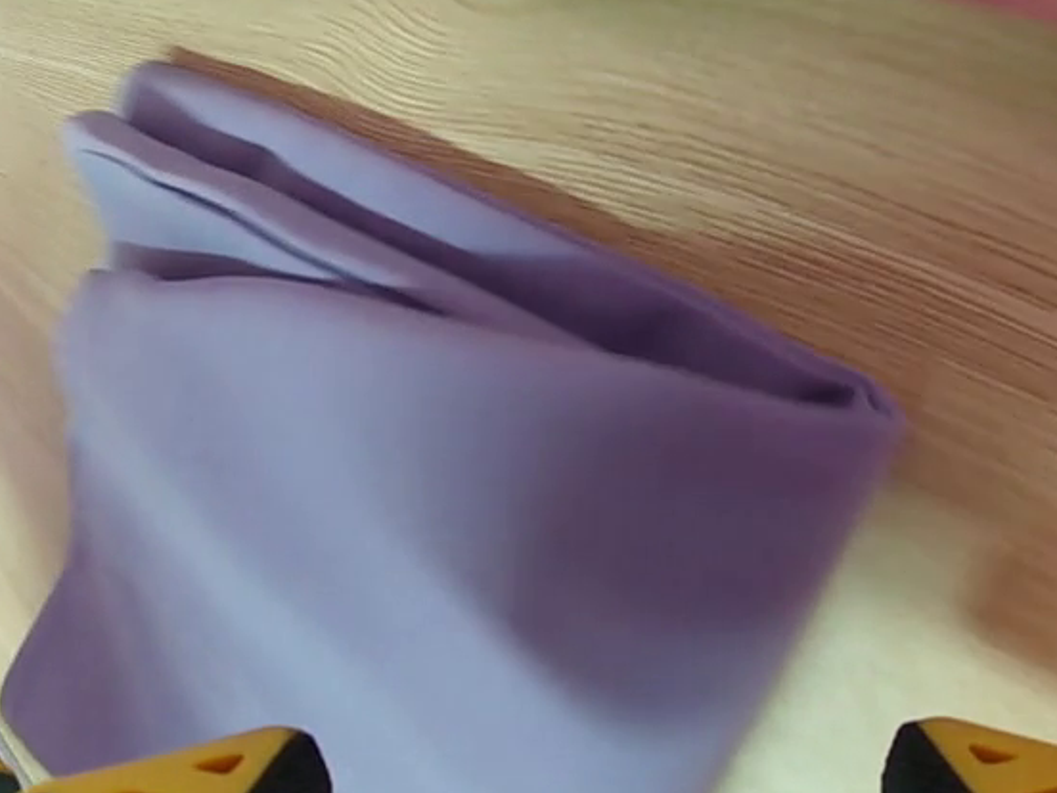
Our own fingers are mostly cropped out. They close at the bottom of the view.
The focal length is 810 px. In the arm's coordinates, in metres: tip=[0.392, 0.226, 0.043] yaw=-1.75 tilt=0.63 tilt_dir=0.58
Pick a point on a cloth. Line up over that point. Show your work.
Cloth: pixel (502, 621)
Spot straight below the gripper: (707, 677)
Offset right in the image ≈ -0.035 m
Offset up in the image ≈ 0.006 m
Image right, in the arm's axes = (cos(yaw), sin(yaw)) = (cos(-1.75), sin(-1.75)) = (-0.178, -0.984)
Image up, in the arm's axes = (-sin(yaw), cos(yaw)) = (0.984, -0.178)
Move = offset right × image right + offset up × image up = -0.035 × (-0.178, -0.984) + 0.006 × (0.984, -0.178) = (0.012, 0.033) m
Goal = tip + move = (0.392, 0.226) + (0.012, 0.033) = (0.404, 0.259) m
Distance to move = √(0.012² + 0.033²) = 0.035 m
Lined up before moving (within 0.02 m)? 0.035 ≥ 0.02, so no
